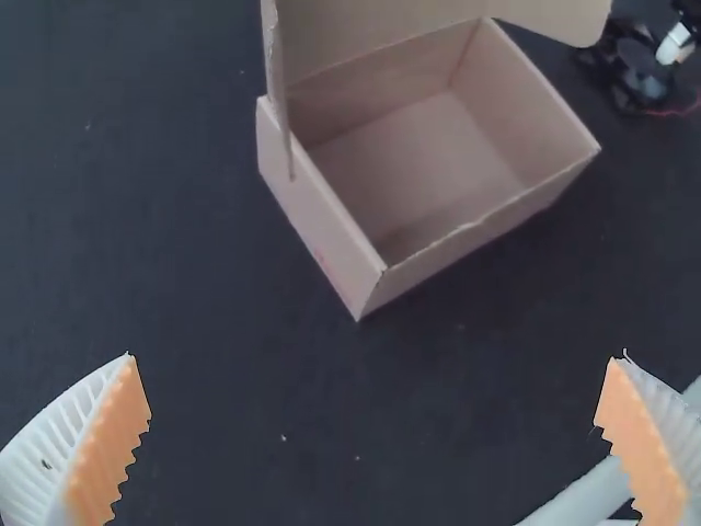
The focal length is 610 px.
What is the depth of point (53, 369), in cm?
33.4
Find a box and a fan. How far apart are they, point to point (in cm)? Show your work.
Box: pixel (437, 164), depth ≈ 43.1 cm
Fan: pixel (642, 70), depth ≈ 46.5 cm
Difference in the image plane ≈ 22.0 cm
Depth difference = 46.5 - 43.1 = 3.4 cm
Straight-line distance = sqrt(difference in the image plane^2 + depth difference^2) = sqrt(22.0^2 + 3.4^2) = 22.3 cm
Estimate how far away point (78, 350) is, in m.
0.34
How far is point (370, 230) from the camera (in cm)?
40.4
